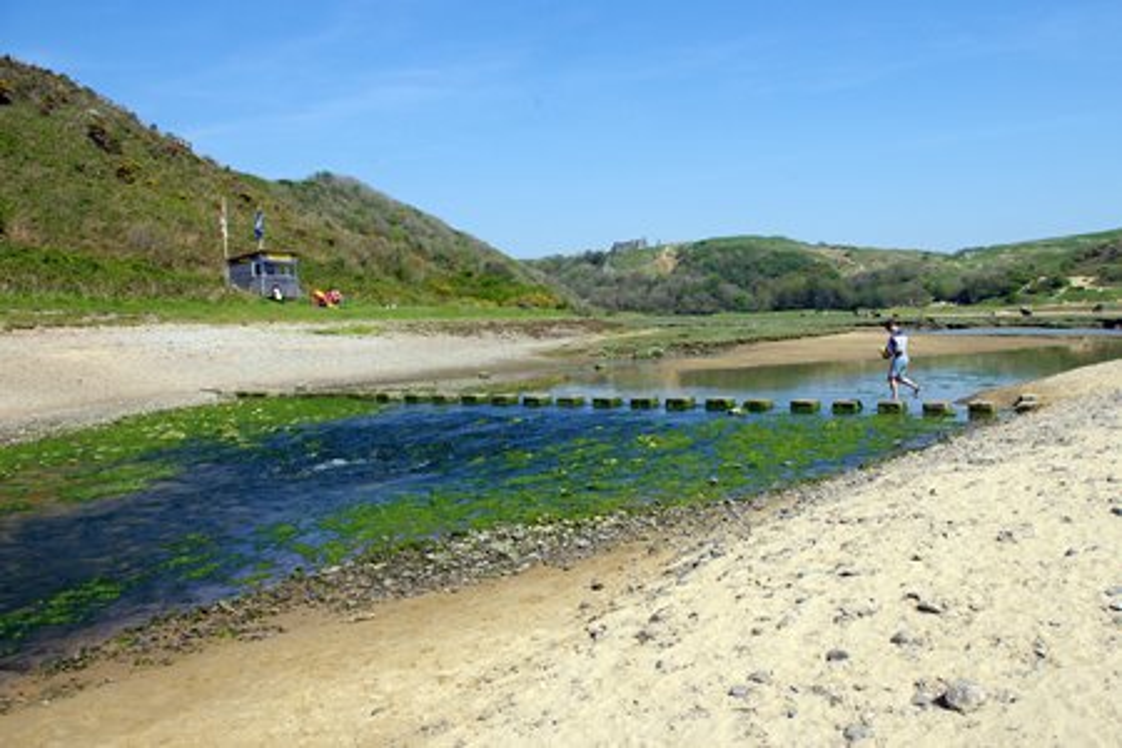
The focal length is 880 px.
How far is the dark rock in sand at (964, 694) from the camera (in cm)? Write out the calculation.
Opposite edges: (937, 696), (985, 696)
Actual size ≈ 31.5 cm
Size in pixels = 985 - 937 = 48 px
Depth = focal length * actual size / size in pixels = 880 * 31.5 / 48 = 577.5 cm
